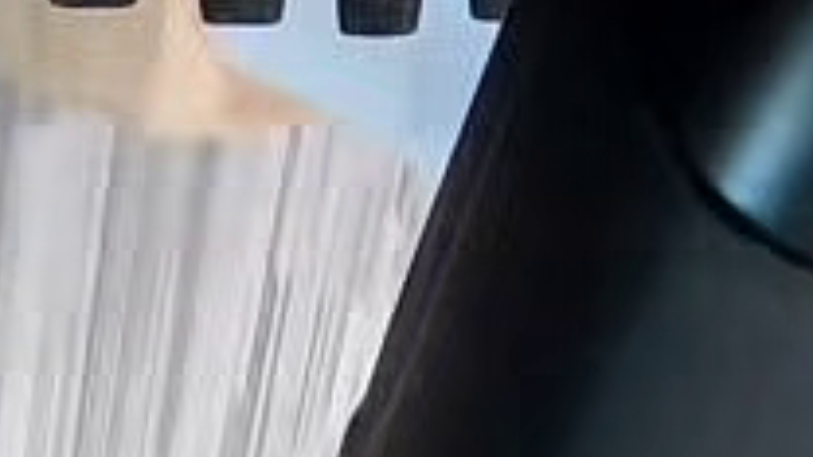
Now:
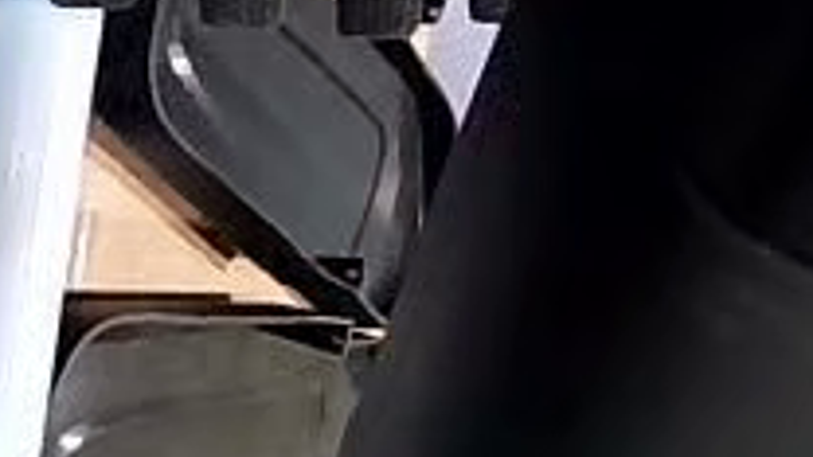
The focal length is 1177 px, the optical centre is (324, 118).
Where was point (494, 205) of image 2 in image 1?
on the gripper
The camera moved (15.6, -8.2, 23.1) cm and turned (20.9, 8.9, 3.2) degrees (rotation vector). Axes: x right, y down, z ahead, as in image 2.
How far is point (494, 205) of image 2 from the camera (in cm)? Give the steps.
Same point in image 1: it moves with the camera, so can't triangulate
Depth by eye ≈ 6.7 cm
